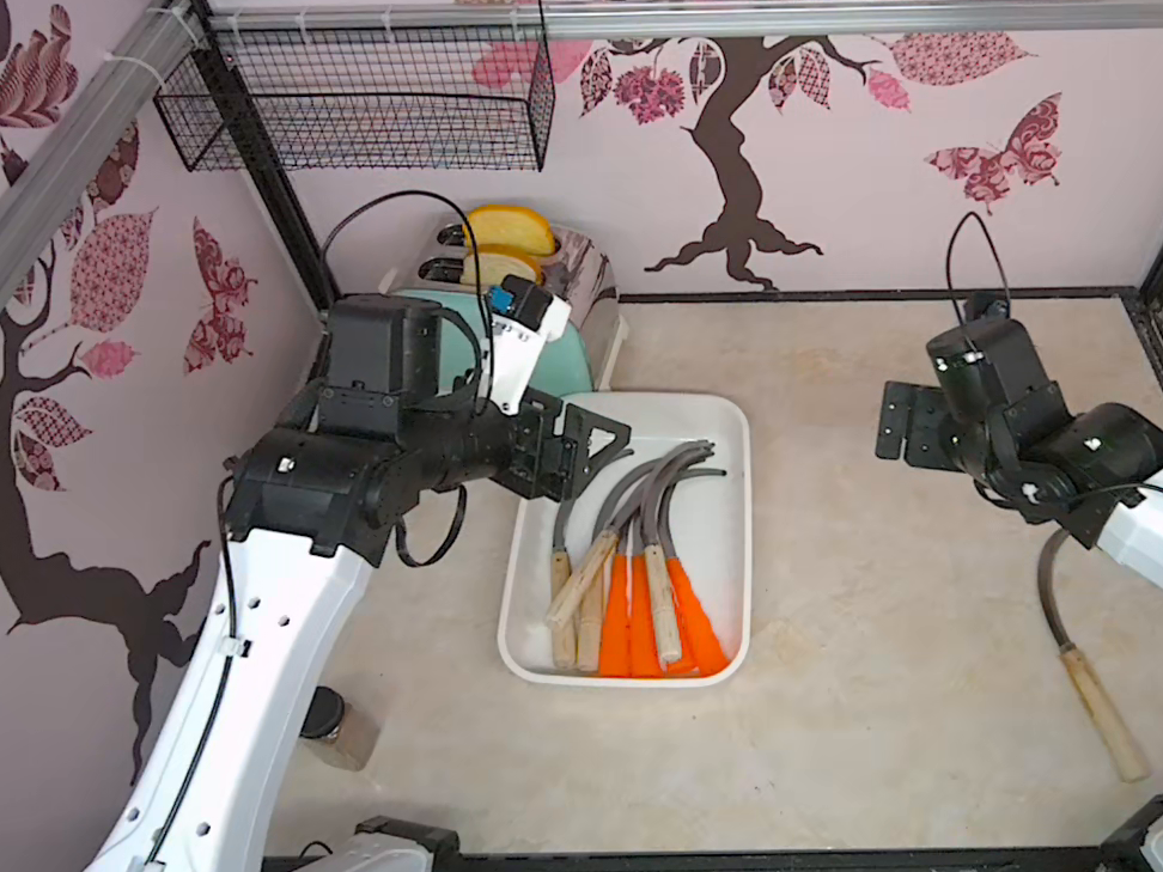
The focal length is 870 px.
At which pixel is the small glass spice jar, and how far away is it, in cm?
(342, 733), 78.7 cm
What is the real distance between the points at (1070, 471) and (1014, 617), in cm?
46.7
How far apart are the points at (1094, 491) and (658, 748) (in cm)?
53.3
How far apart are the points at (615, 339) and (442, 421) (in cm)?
58.5
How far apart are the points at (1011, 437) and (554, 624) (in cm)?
50.7
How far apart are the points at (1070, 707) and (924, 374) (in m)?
0.445
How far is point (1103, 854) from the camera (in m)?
0.690
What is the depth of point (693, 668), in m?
0.886
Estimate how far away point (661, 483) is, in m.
1.014
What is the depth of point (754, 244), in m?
1.230
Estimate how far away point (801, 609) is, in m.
0.947
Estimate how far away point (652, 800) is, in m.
0.825
